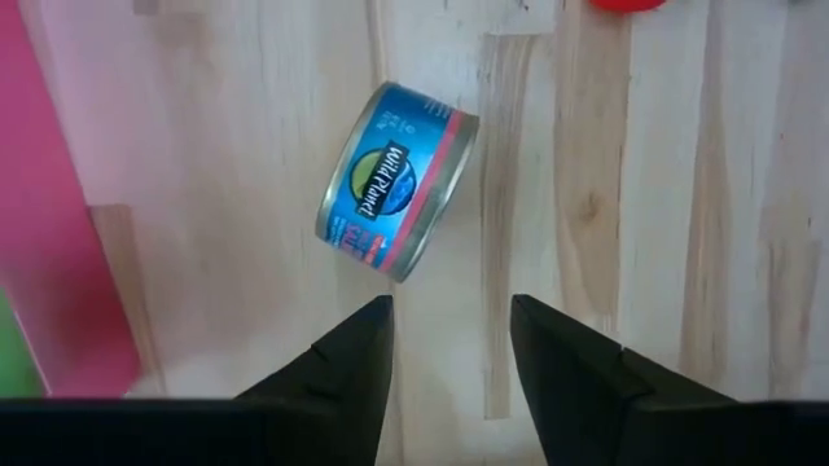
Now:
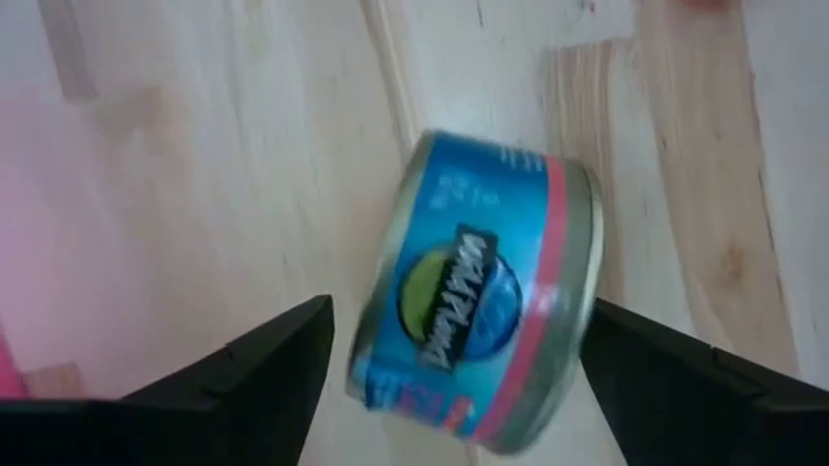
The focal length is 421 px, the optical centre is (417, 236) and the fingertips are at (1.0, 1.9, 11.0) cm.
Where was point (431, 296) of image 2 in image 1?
[368, 176]
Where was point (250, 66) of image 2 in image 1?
[273, 12]
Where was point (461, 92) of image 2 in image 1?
[424, 58]
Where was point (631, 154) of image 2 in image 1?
[535, 119]
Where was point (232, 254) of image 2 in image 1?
[246, 147]
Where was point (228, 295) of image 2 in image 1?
[239, 175]
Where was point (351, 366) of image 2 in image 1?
[321, 210]
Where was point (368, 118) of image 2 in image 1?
[354, 65]
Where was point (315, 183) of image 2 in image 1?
[310, 106]
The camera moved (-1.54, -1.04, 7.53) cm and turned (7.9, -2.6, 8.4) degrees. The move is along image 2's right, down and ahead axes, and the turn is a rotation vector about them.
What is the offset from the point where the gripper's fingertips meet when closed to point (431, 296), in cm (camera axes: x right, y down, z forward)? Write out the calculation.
In image 1: (368, 176)
Lens distortion: small
Without the rotation = (368, 176) rotated by (-7.9, 2.6, -8.4) degrees = (384, 241)
Disparity in y = 241 - 296 = -55 px
Pixels from centre = 241 - 236 = 5 px
Depth = (focal length × move down - pixels from centre × move ahead) / disparity = (421 × (-1.04) - 5 × 7.53) / (-55) = (-437.84 - 37.65) / (-55) = -475.49 / (-55) = 8.6 cm
Right of the camera = (x - centre x) × depth / focal length = (431 - 417) × 8.6 / 421 = 0.3 cm
Down from the camera = (y - centre y) × depth / focal length = (296 - 236) × 8.6 / 421 = 1.2 cm
Offset = (right, down, depth) - fingertips = (0.3, 1.2, 8.6) - (1.0, 1.9, 11.0) = (-0.7, -0.7, -2.4) cm
Would closing now pinch that exact spot? maybe
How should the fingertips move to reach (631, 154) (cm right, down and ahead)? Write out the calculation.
In image 1: (535, 119)
Lens distortion: small
Without the rotation = (535, 119) rotated by (-7.9, 2.6, -8.4) degrees = (538, 161)
Disparity in x = 538 - 631 = -93 px
Pixels from centre = 538 - 417 = 121 px
Depth = (focal length × move right - pixels from centre × move ahead) / disparity = (421 × (-1.54) - 121 × 7.53) / (-93) = (-648.34 - 911.13) / (-93) = -1559.47 / (-93) = 16.8 cm
Right of the camera = (x - centre x) × depth / focal length = (631 - 417) × 16.8 / 421 = 8.5 cm
Down from the camera = (y - centre y) × depth / focal length = (154 - 236) × 16.8 / 421 = -3.3 cm
Offset = (right, down, depth) - fingertips = (8.5, -3.3, 16.8) - (1.0, 1.9, 11.0) = (7.5, -5.2, 5.8) cm
Would closing now pinch that exact spot? no
